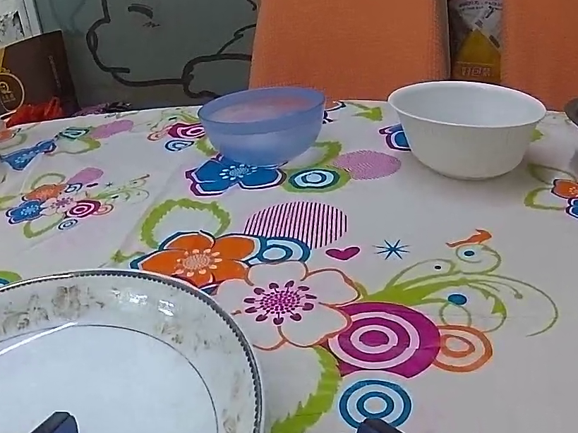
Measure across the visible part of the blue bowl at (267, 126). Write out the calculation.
Actual span ≈ 8.8 cm
Edge pixels: (204, 126), (320, 126)
Span in the image = 320 − 204 = 116 px
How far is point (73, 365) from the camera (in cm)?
21.3
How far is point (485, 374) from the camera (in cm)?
19.7
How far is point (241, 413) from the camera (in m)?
0.150
